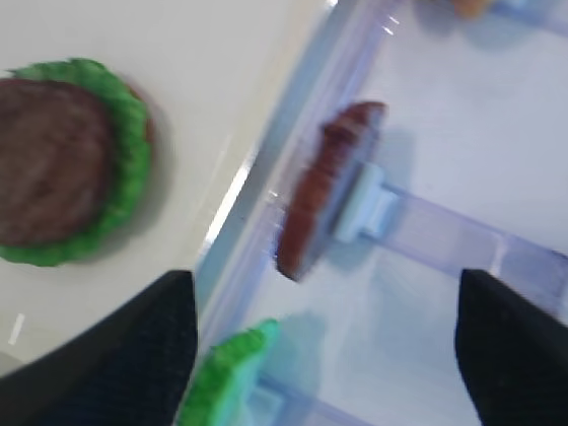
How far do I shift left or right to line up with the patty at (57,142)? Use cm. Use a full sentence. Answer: The lateral move that lines the hand up with the patty at (57,142) is 13.8 centimetres to the left.
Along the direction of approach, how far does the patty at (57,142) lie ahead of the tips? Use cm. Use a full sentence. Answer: Projected onto the approach axis, the distance from the fingertips to the patty at (57,142) comes to 14.7 centimetres.
